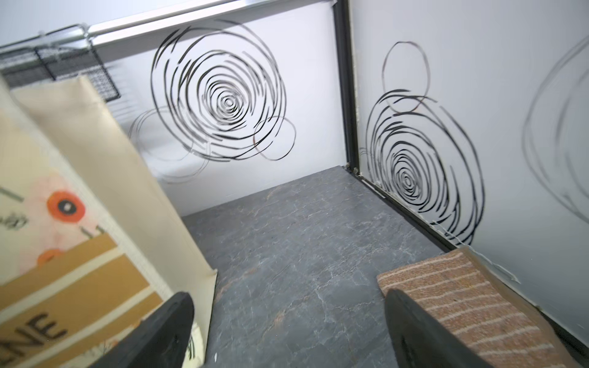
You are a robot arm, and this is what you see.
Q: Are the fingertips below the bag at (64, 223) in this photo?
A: Yes.
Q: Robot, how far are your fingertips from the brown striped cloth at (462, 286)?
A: About 0.251 m.
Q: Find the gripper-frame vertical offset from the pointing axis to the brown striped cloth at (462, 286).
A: 0.117 m down.
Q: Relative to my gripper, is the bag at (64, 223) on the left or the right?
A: Left.
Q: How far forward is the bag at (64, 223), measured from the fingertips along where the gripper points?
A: About 0.077 m.
